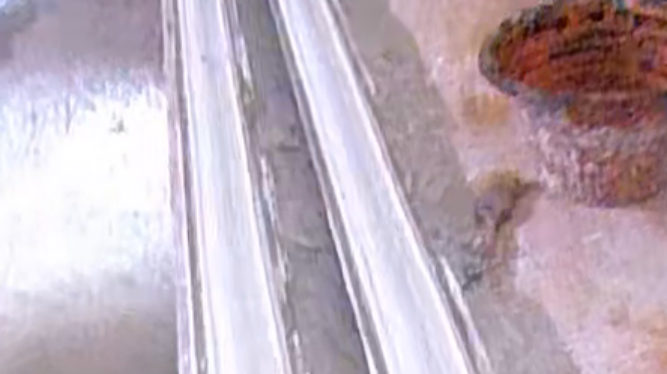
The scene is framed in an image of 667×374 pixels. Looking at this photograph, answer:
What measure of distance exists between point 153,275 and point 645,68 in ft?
5.81

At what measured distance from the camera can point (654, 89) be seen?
1.01 metres

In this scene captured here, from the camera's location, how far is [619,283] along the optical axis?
998 millimetres

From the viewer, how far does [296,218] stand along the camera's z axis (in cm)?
114.6

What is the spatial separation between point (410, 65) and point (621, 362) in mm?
631

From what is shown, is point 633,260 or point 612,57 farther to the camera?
point 612,57

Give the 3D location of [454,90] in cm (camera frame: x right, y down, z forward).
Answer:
(17.2, -13.7, 149.4)

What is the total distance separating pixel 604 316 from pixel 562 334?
0.04 metres

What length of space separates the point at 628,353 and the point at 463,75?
64.0 cm

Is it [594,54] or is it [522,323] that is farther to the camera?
[594,54]

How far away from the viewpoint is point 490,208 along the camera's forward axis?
1.18 meters

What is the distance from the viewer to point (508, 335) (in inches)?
39.13

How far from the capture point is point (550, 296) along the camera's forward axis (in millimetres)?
1029

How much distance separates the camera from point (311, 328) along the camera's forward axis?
109.6 centimetres

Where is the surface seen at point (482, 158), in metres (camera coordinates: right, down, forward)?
(0.173, -0.033, 1.209)

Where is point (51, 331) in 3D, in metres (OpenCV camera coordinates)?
(-0.617, 0.321, 2.413)

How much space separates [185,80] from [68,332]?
97.0 centimetres

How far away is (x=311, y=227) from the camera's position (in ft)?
3.66

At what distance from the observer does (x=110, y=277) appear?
278.7 centimetres

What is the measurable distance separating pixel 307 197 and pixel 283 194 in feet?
0.21

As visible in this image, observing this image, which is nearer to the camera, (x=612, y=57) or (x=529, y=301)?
(x=529, y=301)
